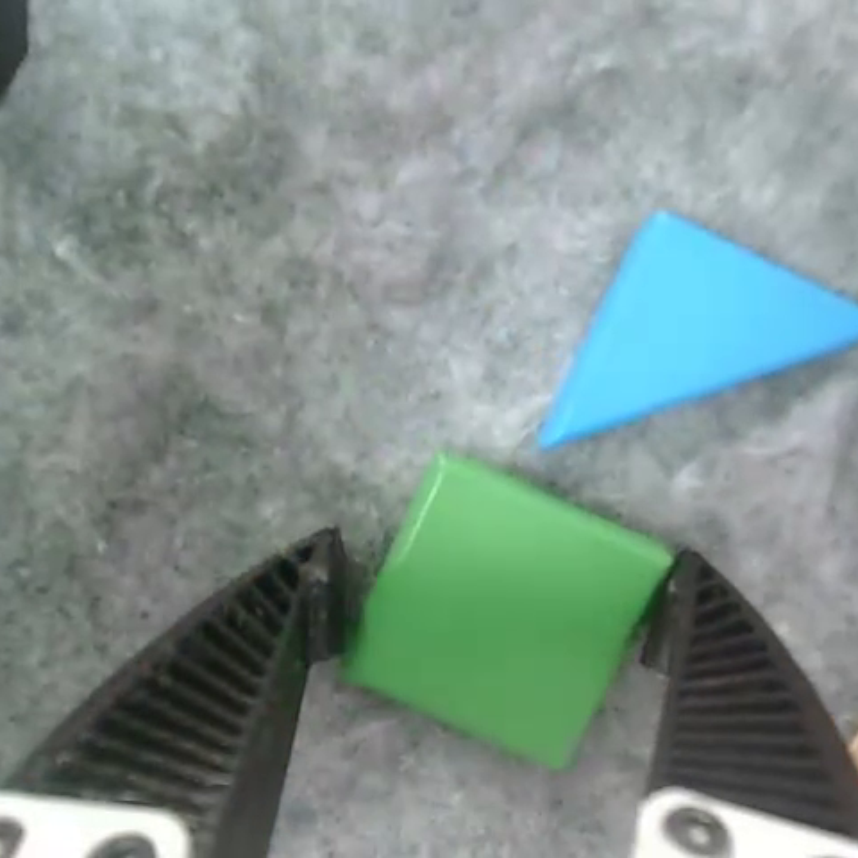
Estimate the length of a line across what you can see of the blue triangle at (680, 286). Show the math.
Real size ≈ 2.6 cm
Edges: (656, 213), (716, 390)
Size in the image = √((716 - 656)² + (390 - 213)²) = 187 px
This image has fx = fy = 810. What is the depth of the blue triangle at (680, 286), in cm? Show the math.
Distance = focal length · real size / size in the image = 810 · 2.6 / 187 = 11.3 cm
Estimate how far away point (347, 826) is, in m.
0.134
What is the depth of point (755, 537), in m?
0.119
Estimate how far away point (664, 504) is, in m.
0.120
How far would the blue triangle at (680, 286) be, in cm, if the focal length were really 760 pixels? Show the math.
Distance = focal length · real size / size in the image = 760 · 2.6 / 187 = 10.6 cm
